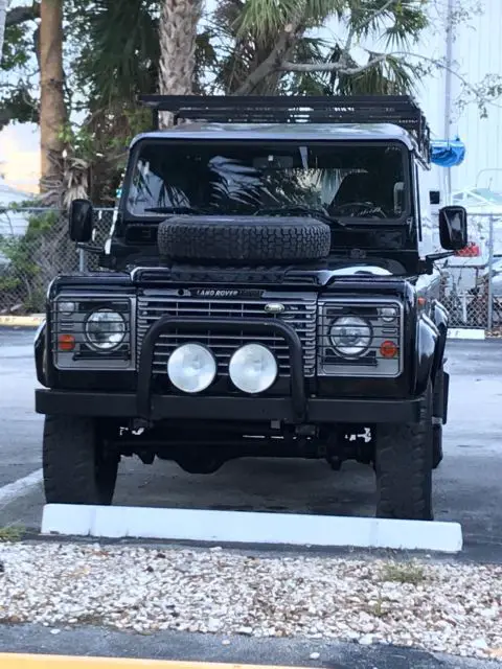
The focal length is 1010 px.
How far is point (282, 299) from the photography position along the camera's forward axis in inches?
197

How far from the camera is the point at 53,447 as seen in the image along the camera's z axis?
549 cm

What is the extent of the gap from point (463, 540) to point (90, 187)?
12.9 meters

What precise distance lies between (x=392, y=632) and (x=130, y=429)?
2.05 meters

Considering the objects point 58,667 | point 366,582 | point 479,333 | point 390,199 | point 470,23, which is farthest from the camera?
point 470,23

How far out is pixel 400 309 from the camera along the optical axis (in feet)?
16.1

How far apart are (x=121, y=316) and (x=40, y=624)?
1593mm

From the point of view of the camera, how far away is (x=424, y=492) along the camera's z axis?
17.3ft

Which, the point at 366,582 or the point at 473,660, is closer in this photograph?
the point at 473,660

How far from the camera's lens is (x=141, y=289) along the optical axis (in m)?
5.12

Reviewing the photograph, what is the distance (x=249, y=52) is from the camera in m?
15.5

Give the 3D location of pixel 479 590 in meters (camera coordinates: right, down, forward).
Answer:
(1.03, 1.15, 4.57)

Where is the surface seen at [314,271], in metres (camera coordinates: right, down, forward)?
(0.33, -0.33, 5.25)

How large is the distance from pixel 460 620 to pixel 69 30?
1509cm

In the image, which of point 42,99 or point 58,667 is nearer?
point 58,667

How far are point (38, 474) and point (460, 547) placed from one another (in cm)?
321

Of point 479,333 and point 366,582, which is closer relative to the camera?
point 366,582

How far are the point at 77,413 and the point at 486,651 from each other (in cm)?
234

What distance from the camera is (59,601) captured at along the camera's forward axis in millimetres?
4418

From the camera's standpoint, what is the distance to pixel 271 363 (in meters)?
4.97

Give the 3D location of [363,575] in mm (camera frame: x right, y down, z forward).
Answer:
(525, 1125, 4730)

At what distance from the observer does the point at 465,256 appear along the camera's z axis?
1536 centimetres

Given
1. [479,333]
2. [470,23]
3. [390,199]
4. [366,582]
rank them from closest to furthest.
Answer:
[366,582]
[390,199]
[479,333]
[470,23]
